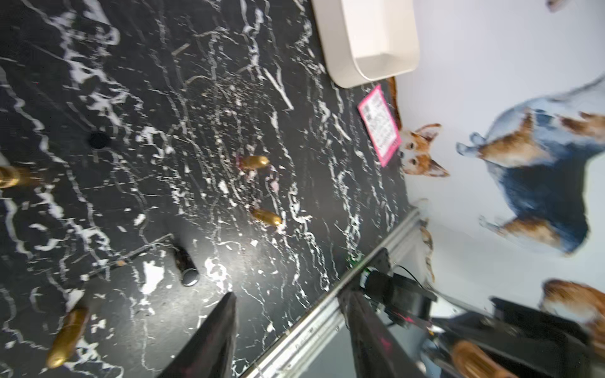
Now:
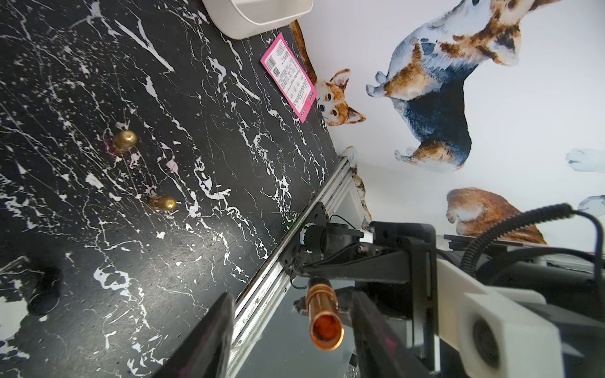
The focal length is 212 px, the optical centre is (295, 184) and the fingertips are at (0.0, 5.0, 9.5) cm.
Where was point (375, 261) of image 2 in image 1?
[515, 342]
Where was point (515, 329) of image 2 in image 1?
out of view
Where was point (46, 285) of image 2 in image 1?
[186, 261]
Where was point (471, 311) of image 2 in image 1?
out of view
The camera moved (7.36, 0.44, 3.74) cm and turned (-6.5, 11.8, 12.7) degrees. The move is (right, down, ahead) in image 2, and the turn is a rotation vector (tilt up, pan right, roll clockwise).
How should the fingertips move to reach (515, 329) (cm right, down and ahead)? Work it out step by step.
In image 1: out of view, so can't triangulate
Estimated depth ~ 8.5 cm
Right of the camera ~ 8.9 cm
Down from the camera ~ 5.4 cm
Offset = (right, down, depth) - fingertips = (8.9, 5.4, 8.5) - (0.0, 5.0, 9.5) = (8.9, 0.4, -1.0) cm
Between the fingers? no
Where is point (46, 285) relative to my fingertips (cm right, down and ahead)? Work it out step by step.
In image 1: (186, 261)
Lens distortion: small
With the camera's turn undone = (186, 261) rotated by (6.5, -11.8, -12.7) degrees = (150, 271)
Parallax in x = 150 - 46 = 104 px
Pixels from centre = 150 - 295 = -145 px
Depth = (focal length * move right - pixels from centre * move ahead) / parallax = (212 * 7.36 - (-145) * 3.74) / 104 = (1560.32 - (-542.3)) / 104 = 2102.62 / 104 = 20.2 cm
Right of the camera ~ -23.9 cm
Down from the camera ~ 9.1 cm
Offset = (right, down, depth) - fingertips = (-23.9, 9.1, 20.2) - (0.0, 5.0, 9.5) = (-23.9, 4.1, 10.7) cm
Between the fingers? no
